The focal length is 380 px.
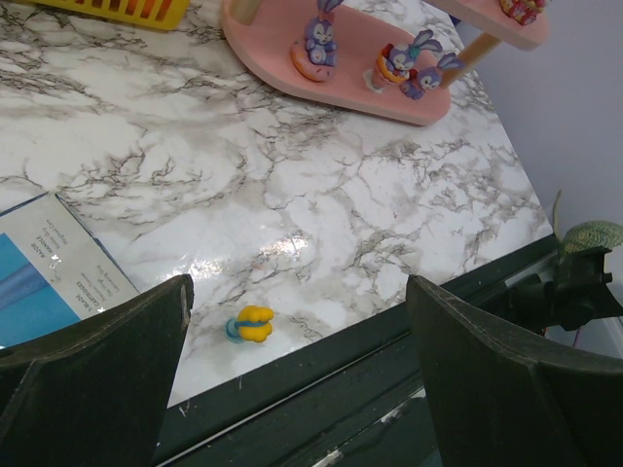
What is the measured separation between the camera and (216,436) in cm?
31.5

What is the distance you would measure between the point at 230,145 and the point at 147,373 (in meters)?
0.336

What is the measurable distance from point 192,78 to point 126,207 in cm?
17.3

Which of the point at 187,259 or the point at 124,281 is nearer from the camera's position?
the point at 124,281

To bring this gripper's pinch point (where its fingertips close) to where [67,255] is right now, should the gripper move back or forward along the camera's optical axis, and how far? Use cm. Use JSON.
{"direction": "forward", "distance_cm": 12.4}

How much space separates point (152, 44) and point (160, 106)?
78 mm

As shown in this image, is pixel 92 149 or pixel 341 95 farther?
pixel 341 95

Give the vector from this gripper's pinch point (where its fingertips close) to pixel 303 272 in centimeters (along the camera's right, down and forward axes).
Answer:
(-0.5, 1.8, 26.0)

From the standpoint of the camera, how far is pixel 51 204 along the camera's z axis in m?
0.278

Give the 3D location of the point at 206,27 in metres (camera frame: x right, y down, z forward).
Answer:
(-0.128, -0.251, 0.451)

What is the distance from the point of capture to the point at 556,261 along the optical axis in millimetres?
706

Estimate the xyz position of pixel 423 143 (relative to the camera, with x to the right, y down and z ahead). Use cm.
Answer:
(17.6, -15.1, 60.7)

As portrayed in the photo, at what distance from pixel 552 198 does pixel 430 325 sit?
31.77 inches

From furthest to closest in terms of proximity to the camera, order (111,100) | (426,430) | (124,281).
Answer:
(426,430), (111,100), (124,281)

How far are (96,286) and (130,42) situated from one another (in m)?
0.267

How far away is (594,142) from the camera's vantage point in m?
0.703

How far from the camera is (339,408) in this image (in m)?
0.380

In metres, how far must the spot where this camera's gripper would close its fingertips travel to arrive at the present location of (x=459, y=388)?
0.071

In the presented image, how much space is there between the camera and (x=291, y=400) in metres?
0.358

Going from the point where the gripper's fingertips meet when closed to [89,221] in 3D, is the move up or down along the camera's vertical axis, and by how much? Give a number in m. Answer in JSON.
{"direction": "up", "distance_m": 0.033}

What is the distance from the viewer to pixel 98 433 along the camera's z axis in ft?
0.284

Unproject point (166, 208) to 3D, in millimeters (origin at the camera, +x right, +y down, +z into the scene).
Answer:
(-137, -27, 354)

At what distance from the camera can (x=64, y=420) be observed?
7.5cm

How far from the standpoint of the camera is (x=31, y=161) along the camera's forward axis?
308 millimetres

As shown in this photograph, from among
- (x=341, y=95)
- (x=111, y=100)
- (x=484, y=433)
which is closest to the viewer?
(x=484, y=433)

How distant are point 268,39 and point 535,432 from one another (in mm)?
487

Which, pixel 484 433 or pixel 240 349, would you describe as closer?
pixel 484 433
